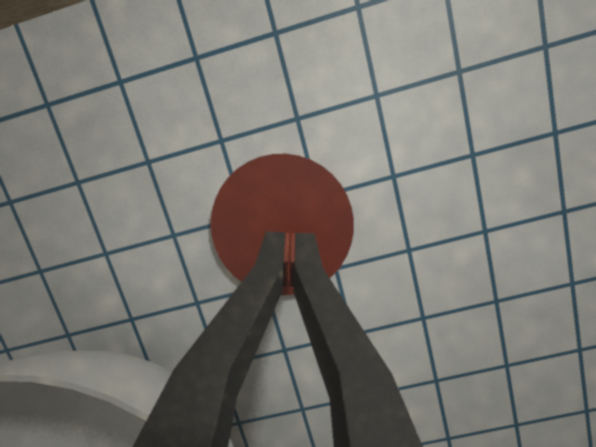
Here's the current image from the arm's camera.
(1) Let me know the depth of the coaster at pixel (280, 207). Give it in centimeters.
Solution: It's roughly 13.8 cm from the lens.
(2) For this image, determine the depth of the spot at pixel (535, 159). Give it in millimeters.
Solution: Maybe 135 mm.
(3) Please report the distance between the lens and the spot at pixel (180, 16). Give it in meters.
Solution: That's 0.129 m.
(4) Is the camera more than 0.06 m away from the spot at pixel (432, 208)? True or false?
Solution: True
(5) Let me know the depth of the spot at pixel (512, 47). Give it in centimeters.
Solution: The camera is 12.7 cm from the spot at pixel (512, 47).
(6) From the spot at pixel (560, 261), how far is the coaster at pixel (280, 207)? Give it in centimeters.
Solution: Close to 17.8 cm.
